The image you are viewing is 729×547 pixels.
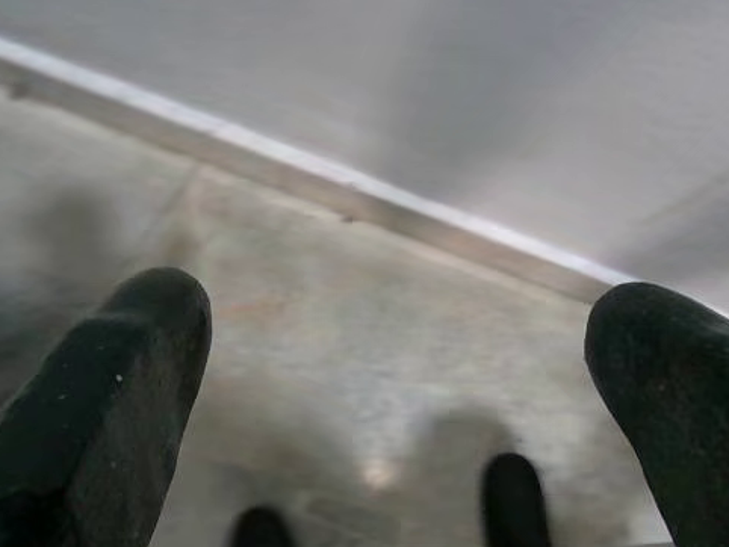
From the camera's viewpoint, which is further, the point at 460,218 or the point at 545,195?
the point at 460,218

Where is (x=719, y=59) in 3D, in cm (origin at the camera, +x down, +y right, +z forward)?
(-10.9, 18.0, 30.8)

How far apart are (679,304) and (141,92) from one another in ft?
1.88

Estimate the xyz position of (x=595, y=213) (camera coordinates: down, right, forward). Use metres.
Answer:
(-0.050, 0.192, 0.508)

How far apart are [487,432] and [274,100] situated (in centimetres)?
44.5

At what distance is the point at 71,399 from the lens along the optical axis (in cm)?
6.3

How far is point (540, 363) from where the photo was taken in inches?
28.97

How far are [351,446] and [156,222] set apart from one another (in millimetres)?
318

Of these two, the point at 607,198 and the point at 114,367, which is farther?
the point at 607,198

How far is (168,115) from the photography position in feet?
1.93

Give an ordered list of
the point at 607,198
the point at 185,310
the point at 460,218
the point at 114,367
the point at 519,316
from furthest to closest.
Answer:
the point at 519,316 → the point at 460,218 → the point at 607,198 → the point at 185,310 → the point at 114,367

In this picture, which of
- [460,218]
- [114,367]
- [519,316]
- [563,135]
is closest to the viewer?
[114,367]

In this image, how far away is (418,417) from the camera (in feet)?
2.28

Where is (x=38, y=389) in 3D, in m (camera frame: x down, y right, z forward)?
(0.012, -0.034, 0.064)

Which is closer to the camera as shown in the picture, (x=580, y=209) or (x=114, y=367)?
(x=114, y=367)

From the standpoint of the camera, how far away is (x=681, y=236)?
1.627 feet

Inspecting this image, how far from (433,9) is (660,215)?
0.26 metres

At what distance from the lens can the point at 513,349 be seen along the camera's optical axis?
72.6 cm

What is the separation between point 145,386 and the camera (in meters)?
0.07

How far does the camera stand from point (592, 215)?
513mm

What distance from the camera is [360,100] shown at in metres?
0.46

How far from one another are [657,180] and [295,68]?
26.8cm

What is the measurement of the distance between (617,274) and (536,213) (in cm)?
12.2
